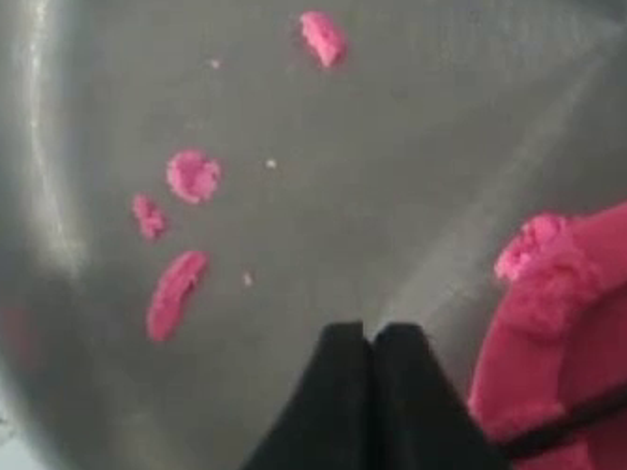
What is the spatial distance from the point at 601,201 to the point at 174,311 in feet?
0.253

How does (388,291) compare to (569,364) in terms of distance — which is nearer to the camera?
(569,364)

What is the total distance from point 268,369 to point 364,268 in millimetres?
24

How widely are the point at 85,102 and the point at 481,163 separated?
7.5 centimetres

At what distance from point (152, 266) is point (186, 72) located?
39 mm

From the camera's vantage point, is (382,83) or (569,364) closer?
(569,364)

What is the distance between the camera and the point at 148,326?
0.159m

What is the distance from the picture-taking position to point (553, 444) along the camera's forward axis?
131 mm

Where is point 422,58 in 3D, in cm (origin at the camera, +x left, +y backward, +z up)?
(-2.1, -17.5, 3.4)

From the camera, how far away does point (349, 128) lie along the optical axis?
0.561 feet

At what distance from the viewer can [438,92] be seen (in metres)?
0.172

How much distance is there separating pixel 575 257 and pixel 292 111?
6.2cm

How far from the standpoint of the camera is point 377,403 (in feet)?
0.316

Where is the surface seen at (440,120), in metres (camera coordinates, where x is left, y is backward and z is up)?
(-0.024, -0.170, 0.021)

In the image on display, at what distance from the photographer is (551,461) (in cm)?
13.0

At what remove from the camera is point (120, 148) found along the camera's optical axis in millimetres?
171

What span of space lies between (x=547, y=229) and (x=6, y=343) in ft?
0.301

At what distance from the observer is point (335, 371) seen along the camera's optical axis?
103mm

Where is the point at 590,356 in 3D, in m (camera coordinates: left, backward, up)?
(-0.040, -0.135, -0.018)

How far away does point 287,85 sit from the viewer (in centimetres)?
17.5
